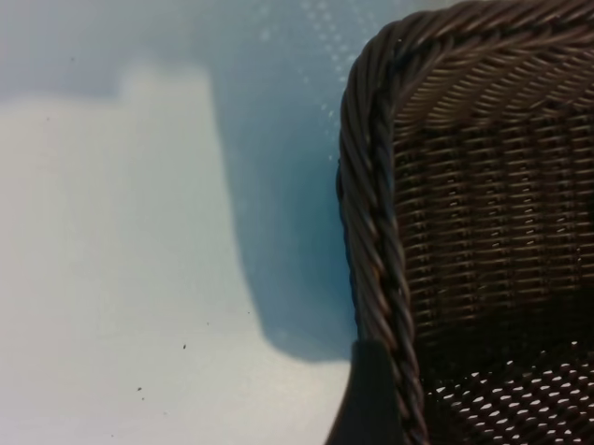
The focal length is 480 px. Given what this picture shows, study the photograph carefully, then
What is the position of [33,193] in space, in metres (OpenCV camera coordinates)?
(-0.111, -0.012, 0.206)

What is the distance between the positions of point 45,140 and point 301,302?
13.8 centimetres

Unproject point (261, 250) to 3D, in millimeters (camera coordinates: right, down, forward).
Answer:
(-17, 13, 237)

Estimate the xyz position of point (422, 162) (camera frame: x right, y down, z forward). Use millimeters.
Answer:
(62, -30, 237)

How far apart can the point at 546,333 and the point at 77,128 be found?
0.259 m

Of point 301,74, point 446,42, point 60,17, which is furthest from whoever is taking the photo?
point 301,74

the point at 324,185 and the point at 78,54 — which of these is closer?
the point at 78,54

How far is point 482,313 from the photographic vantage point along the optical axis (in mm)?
258

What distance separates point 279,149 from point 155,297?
3.57 inches

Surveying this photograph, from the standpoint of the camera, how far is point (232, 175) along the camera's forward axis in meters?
0.230

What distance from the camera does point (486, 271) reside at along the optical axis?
25.6 cm

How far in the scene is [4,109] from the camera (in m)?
0.200

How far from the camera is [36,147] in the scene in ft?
0.671

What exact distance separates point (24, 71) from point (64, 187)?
5.0cm

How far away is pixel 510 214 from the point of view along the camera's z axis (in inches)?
10.01

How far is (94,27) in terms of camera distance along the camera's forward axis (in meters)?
0.207

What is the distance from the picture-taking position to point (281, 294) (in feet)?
0.795

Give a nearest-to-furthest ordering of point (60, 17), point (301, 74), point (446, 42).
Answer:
point (446, 42) < point (60, 17) < point (301, 74)

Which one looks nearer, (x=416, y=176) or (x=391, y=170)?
(x=391, y=170)

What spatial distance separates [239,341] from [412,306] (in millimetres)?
89

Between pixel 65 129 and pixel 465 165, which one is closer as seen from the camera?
pixel 65 129

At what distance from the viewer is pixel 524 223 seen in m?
0.257

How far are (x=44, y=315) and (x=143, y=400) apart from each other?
59mm
